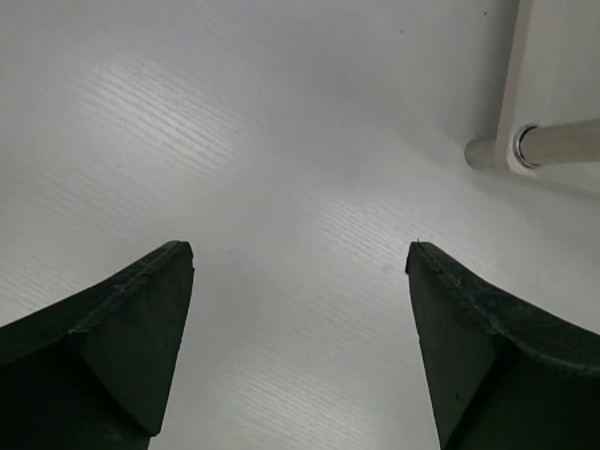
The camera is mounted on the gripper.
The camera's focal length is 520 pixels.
> What is the depth value of point x=144, y=148, in cm?
34.8 cm.
> What is the true 3D distance from point x=180, y=216 to point x=327, y=108, in cm?
12.9 cm.
> Tell me if point x=3, y=302 is nearer to the camera than 70 cm.
Yes.
> Out of point x=327, y=108 and point x=563, y=369, which one is the farther away?
Point x=327, y=108.
> distance camera point x=180, y=216
(in cm)
35.7 cm.
> For the log: distance between point x=498, y=426 and point x=563, y=369, in cm?
2.5 cm.
